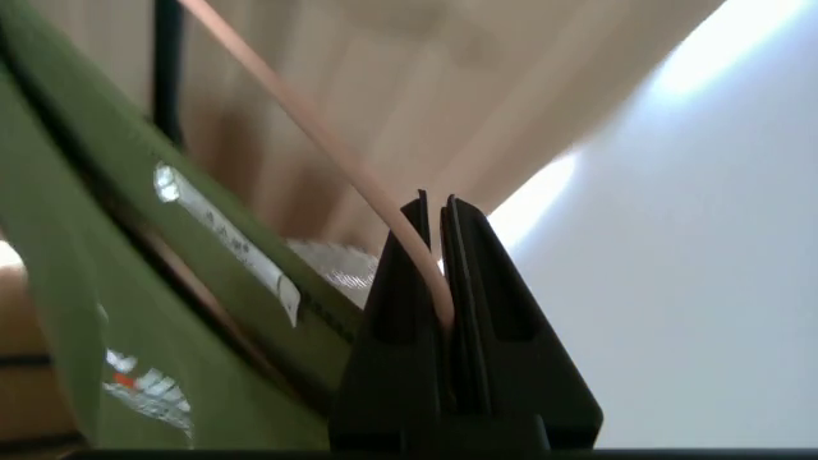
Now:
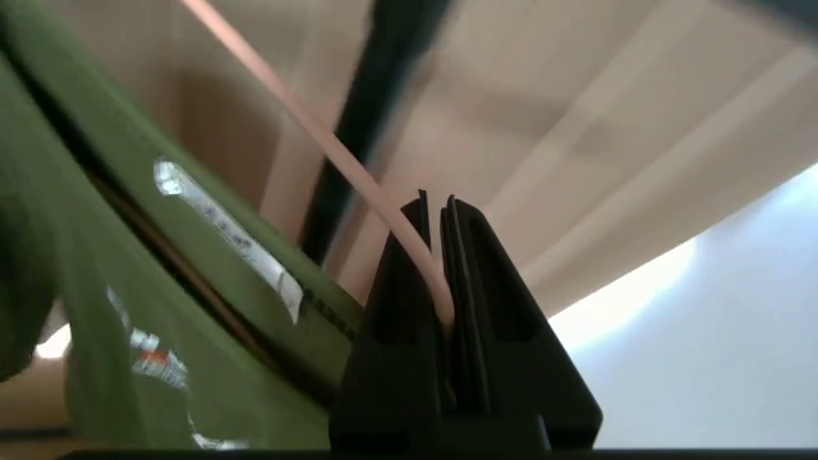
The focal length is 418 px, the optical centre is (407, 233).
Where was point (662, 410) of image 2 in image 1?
[562, 310]
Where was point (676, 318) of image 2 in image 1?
[571, 226]
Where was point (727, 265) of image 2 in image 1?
[610, 171]
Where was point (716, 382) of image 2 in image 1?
[603, 277]
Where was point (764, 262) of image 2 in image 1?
[637, 165]
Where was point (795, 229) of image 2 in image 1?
[659, 133]
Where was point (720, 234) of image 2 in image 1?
[603, 145]
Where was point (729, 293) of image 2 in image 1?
[611, 196]
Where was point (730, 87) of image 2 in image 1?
out of view
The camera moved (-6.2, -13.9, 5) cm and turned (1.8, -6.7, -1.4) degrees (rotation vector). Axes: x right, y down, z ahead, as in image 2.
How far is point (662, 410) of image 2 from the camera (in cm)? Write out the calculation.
In image 1: (562, 310)
Lens distortion: small
Without the rotation = (562, 310) rotated by (-1.8, 6.7, 1.4) degrees = (619, 333)
Parallax in y = 333 − 410 = -77 px
Pixels from centre = 333 − 233 = 100 px
Depth = (focal length × move down − pixels from centre × move ahead) ÷ parallax = (418 × (-13.9) − 100 × 5) ÷ (-77) = (-5810.2 − 500) ÷ (-77) = -6310.2 ÷ (-77) = 82.0 cm
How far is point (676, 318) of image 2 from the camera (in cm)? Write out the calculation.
In image 1: (571, 226)
Lens distortion: small
Without the rotation = (571, 226) rotated by (-1.8, 6.7, 1.4) degrees = (630, 244)
Parallax in y = 244 − 318 = -74 px
Pixels from centre = 244 − 233 = 11 px
Depth = (focal length × move down − pixels from centre × move ahead) ÷ parallax = (418 × (-13.9) − 11 × 5) ÷ (-74) = (-5810.2 − 55) ÷ (-74) = -5865.2 ÷ (-74) = 79.3 cm
